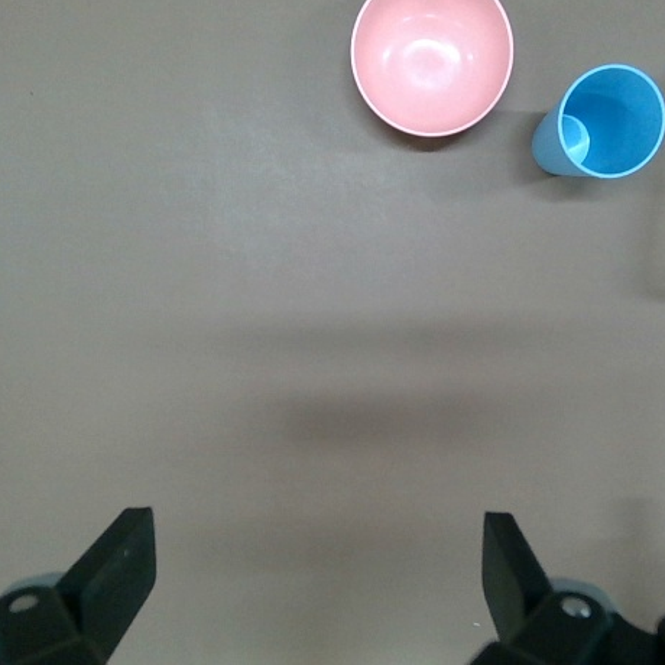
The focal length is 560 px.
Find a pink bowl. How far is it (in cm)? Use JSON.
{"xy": [432, 44], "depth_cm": 50.0}
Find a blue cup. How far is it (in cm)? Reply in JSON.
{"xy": [603, 130], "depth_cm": 49.9}
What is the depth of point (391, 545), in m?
0.584
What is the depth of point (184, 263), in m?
0.536
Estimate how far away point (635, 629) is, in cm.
10.6
